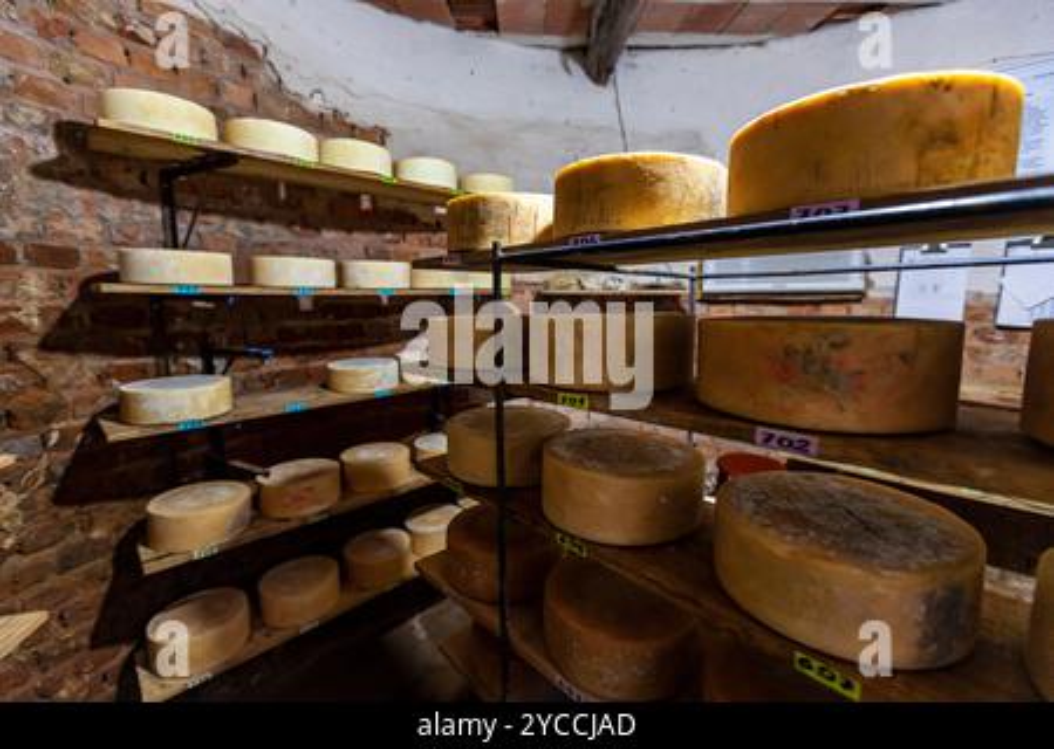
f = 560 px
(1) What's the depth of the aging cheese at (879,141) in this frame? Use a full sentence.
Solution: The aging cheese at (879,141) is at a depth of 56.3 centimetres.
(2) What depth would a depth sensor at the camera report for the surface at (764,354)? Use a full sentence.
Solution: Measured from the camera, the surface at (764,354) is 69.8 centimetres away.
(3) Checking: how far is the surface at (799,576) from my camera right now? Use a full sentence.
Solution: From the look of it, the surface at (799,576) is 65.4 centimetres from the camera.
(4) From where this photo was taken, how far away is the surface at (750,602)? Use a full sentence.
Solution: The picture puts the surface at (750,602) at a depth of 71.0 centimetres.
